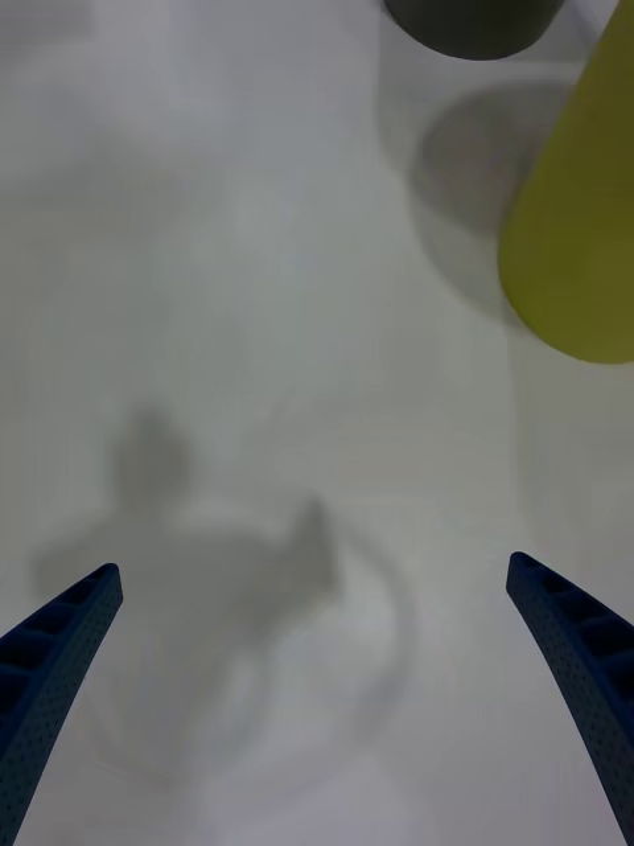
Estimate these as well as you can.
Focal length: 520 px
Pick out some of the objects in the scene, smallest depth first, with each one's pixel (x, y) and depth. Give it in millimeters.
- yellow cylinder: [565, 258]; 307 mm
- dark gray cylinder: [468, 29]; 403 mm

